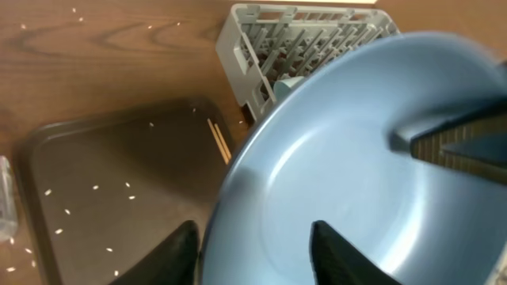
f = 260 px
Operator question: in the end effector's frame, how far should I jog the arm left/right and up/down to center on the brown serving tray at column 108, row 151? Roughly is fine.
left by 22 cm, then down by 11 cm
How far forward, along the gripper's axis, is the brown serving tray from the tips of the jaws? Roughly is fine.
27 cm
